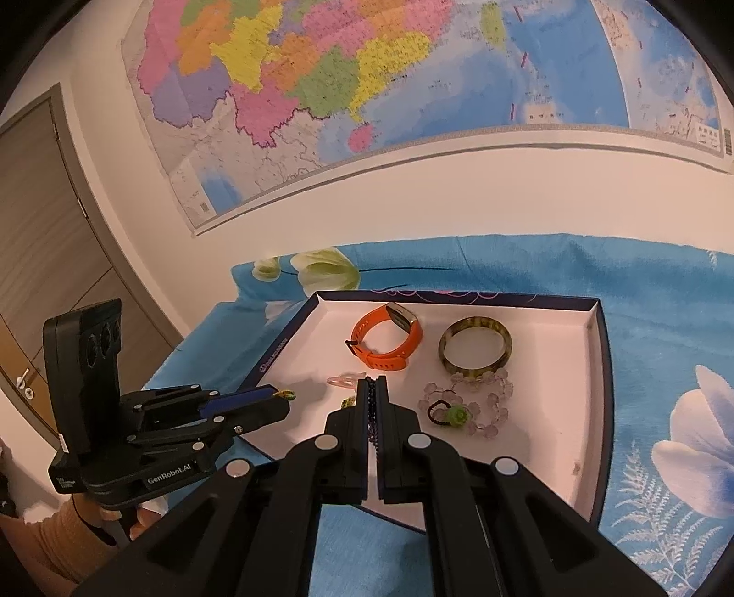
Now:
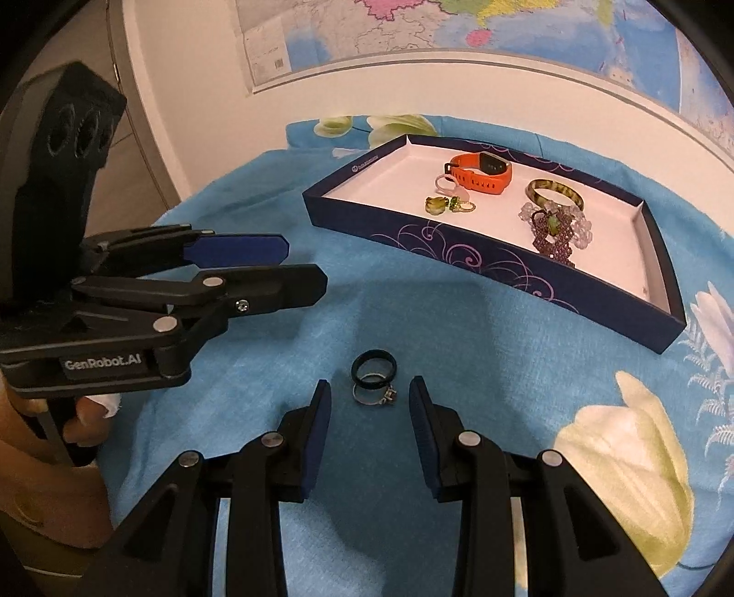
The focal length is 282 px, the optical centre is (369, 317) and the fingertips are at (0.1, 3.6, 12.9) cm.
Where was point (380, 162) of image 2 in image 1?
[300, 331]
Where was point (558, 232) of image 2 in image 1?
[463, 423]
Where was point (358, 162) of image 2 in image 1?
[277, 343]
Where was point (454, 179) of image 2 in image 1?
[358, 356]
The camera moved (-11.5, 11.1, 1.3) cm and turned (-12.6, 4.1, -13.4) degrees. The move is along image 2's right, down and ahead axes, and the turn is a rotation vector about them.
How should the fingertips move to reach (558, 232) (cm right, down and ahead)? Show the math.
In image 1: (463, 423)
Lens distortion: too large to triangulate
Depth by eye ≈ 17.3 cm
Right of the camera ≈ 14.4 cm
Down from the camera ≈ -6.5 cm
Offset = (right, down, depth) - fingertips = (14.4, -6.5, 17.3) - (0.1, 3.6, 12.9) = (14.3, -10.1, 4.4) cm
Between the fingers? no
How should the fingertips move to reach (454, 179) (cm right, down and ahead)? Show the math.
In image 1: (358, 356)
Lens distortion: too large to triangulate
Depth by eye ≈ 24.7 cm
Right of the camera ≈ 8.5 cm
Down from the camera ≈ -13.7 cm
Offset = (right, down, depth) - fingertips = (8.5, -13.7, 24.7) - (0.1, 3.6, 12.9) = (8.4, -17.3, 11.8) cm
Between the fingers? no
